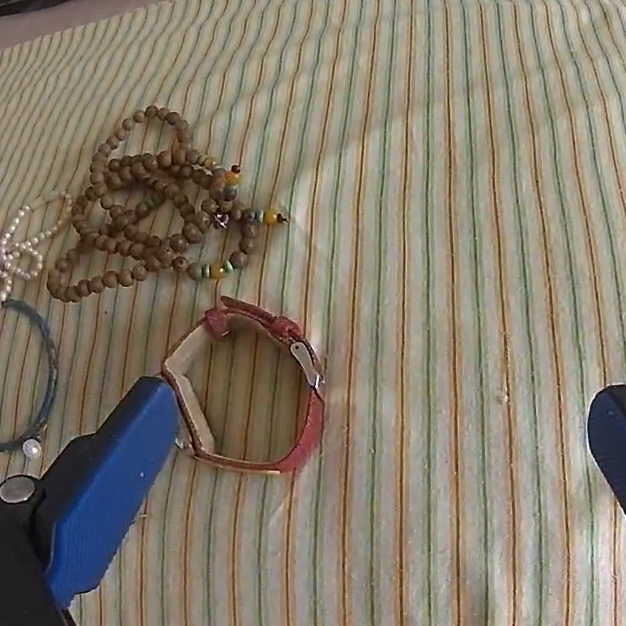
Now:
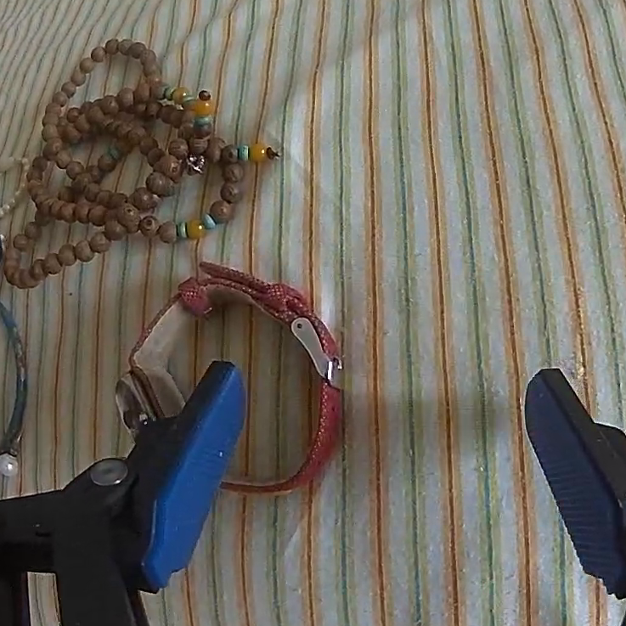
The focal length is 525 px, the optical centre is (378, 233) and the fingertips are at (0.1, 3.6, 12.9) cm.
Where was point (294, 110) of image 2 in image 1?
[300, 186]
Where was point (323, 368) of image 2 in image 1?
[312, 380]
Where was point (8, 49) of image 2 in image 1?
[50, 94]
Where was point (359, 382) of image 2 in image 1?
[337, 395]
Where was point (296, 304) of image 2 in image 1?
[294, 332]
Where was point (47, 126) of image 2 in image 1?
[95, 171]
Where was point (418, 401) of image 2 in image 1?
[380, 413]
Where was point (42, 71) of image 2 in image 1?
[83, 121]
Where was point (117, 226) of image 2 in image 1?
[156, 261]
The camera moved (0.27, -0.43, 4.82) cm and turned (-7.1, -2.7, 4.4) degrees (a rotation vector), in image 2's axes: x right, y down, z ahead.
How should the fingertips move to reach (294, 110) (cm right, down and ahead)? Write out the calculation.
Same point in image 1: (300, 186)
Lens distortion: too large to triangulate
Depth ≈ 16.6 cm
Right of the camera = (x − centre x) × depth ÷ focal length = (294 − 378) × 16.6 ÷ 525 = -2.7 cm
Down from the camera = (y − centre y) × depth ÷ focal length = (110 − 233) × 16.6 ÷ 525 = -3.9 cm
From the fingertips = (right, down, depth) − fingertips = (-2.7, -3.9, 16.6) − (0.1, 3.6, 12.9) = (-2.8, -7.5, 3.7) cm
Between the fingers? no
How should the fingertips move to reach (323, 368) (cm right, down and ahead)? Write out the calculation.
Same point in image 1: (312, 380)
Lens distortion: small
With the camera's turn undone = (312, 380) rotated by (7.1, 2.7, -4.4) degrees = (347, 315)
Disparity in y = 315 − 368 = -53 px
Pixels from centre = 315 − 233 = 82 px
Depth = (focal length × move down − pixels from centre × move ahead) ÷ disparity = (525 × (-0.43) − 82 × 4.82) ÷ (-53) = (-225.75 − 395.24) ÷ (-53) = -620.99 ÷ (-53) = 11.7 cm
Right of the camera = (x − centre x) × depth ÷ focal length = (323 − 378) × 11.7 ÷ 525 = -1.2 cm
Down from the camera = (y − centre y) × depth ÷ focal length = (368 − 233) × 11.7 ÷ 525 = 3.0 cm
From the fingertips = (right, down, depth) − fingertips = (-1.2, 3.0, 11.7) − (0.1, 3.6, 12.9) = (-1.3, -0.6, -1.2) cm
Between the fingers? yes
